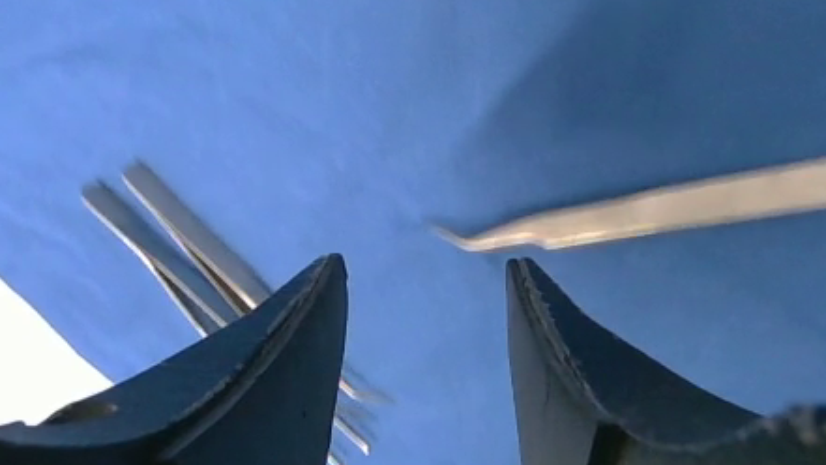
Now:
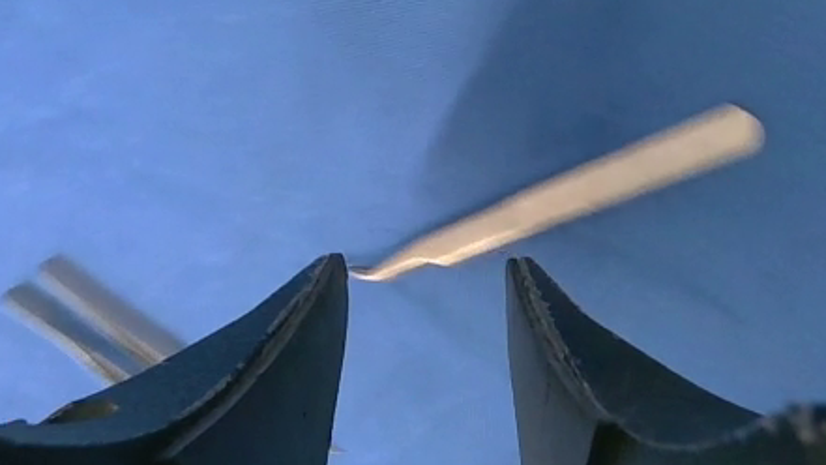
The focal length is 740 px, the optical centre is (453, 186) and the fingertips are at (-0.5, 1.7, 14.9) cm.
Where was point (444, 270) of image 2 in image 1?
[545, 253]
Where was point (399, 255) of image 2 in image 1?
[501, 230]
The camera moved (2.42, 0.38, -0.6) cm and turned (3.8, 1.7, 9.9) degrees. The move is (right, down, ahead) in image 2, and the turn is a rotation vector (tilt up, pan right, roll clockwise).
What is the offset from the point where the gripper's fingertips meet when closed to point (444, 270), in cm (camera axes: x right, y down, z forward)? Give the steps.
Same point in image 1: (545, 253)
Lens distortion: small
With the camera's turn undone = (545, 253) rotated by (-3.8, -1.7, -9.9) degrees = (538, 287)
Parallax in x = 538 - 444 = 94 px
Pixels from centre = 538 - 453 = 85 px
Depth = (focal length * move right - pixels from centre * move ahead) / parallax = (740 * 2.42 - 85 * (-0.6)) / 94 = (1790.8 - (-51)) / 94 = 1841.8 / 94 = 19.6 cm
Right of the camera = (x - centre x) * depth / focal length = (444 - 453) * 19.6 / 740 = -0.2 cm
Down from the camera = (y - centre y) * depth / focal length = (270 - 186) * 19.6 / 740 = 2.2 cm
Offset = (right, down, depth) - fingertips = (-0.2, 2.2, 19.6) - (-0.5, 1.7, 14.9) = (0.3, 0.5, 4.7) cm
Between the fingers? no
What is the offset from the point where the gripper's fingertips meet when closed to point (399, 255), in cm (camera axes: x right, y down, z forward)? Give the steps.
Same point in image 1: (501, 230)
Lens distortion: small
With the camera's turn undone = (501, 230) rotated by (-3.8, -1.7, -9.9) degrees = (490, 272)
Parallax in x = 490 - 399 = 91 px
Pixels from centre = 490 - 453 = 37 px
Depth = (focal length * move right - pixels from centre * move ahead) / parallax = (740 * 2.42 - 37 * (-0.6)) / 91 = (1790.8 - (-22.2)) / 91 = 1813 / 91 = 19.9 cm
Right of the camera = (x - centre x) * depth / focal length = (399 - 453) * 19.9 / 740 = -1.5 cm
Down from the camera = (y - centre y) * depth / focal length = (255 - 186) * 19.9 / 740 = 1.9 cm
Offset = (right, down, depth) - fingertips = (-1.5, 1.9, 19.9) - (-0.5, 1.7, 14.9) = (-1.0, 0.2, 5.0) cm
Between the fingers? no
